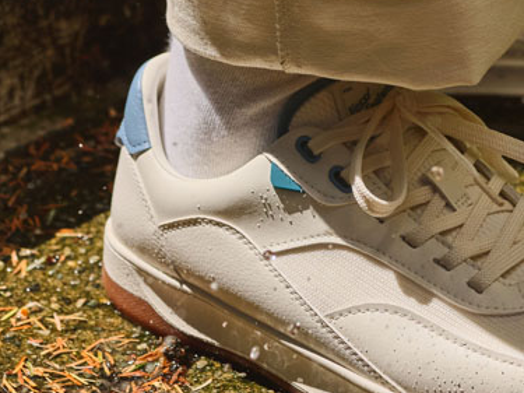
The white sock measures 7.2 cm across.
